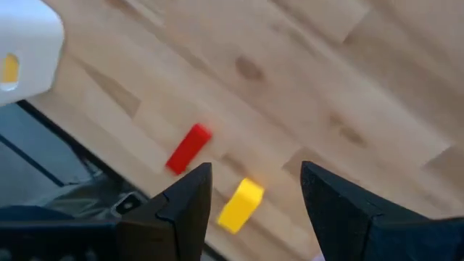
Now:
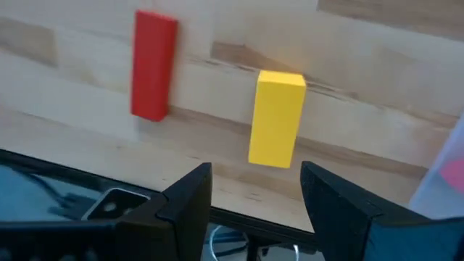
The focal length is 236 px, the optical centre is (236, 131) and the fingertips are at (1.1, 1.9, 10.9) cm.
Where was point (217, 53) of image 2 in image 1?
[226, 159]
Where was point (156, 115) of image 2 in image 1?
[179, 172]
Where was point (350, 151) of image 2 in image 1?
[270, 233]
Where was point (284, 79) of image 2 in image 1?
[251, 194]
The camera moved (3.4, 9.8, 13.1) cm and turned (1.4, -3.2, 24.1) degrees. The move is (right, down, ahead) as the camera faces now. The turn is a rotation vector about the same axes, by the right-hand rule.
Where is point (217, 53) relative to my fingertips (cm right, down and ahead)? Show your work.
Match in image 1: (226, 159)
Lens distortion: small
Without the rotation = (226, 159) rotated by (-1.4, 3.2, -24.1) degrees = (252, 164)
Disparity in y = 164 - 53 = 111 px
Pixels from centre = 164 - 131 = 33 px
Depth = (focal length * move down - pixels from centre * move ahead) / disparity = (236 * 9.8 - 33 * 13.1) / 111 = (2312.8 - 432.3) / 111 = 1880.5 / 111 = 16.9 cm
Right of the camera = (x - centre x) * depth / focal length = (217 - 236) * 16.9 / 236 = -1.4 cm
Down from the camera = (y - centre y) * depth / focal length = (53 - 131) * 16.9 / 236 = -5.6 cm
From the fingertips = (right, down, depth) - fingertips = (-1.4, -5.6, 16.9) - (1.1, 1.9, 10.9) = (-2.5, -7.5, 6.0) cm
Between the fingers? no
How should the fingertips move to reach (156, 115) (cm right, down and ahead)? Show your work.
Match in image 1: (179, 172)
Lens distortion: small
Without the rotation = (179, 172) rotated by (-1.4, 3.2, -24.1) degrees = (215, 194)
Disparity in y = 194 - 115 = 79 px
Pixels from centre = 194 - 131 = 63 px
Depth = (focal length * move down - pixels from centre * move ahead) / disparity = (236 * 9.8 - 63 * 13.1) / 79 = (2312.8 - 825.3) / 79 = 1487.5 / 79 = 18.8 cm
Right of the camera = (x - centre x) * depth / focal length = (156 - 236) * 18.8 / 236 = -6.4 cm
Down from the camera = (y - centre y) * depth / focal length = (115 - 131) * 18.8 / 236 = -1.3 cm
From the fingertips = (right, down, depth) - fingertips = (-6.4, -1.3, 18.8) - (1.1, 1.9, 10.9) = (-7.5, -3.2, 7.9) cm
Between the fingers? no
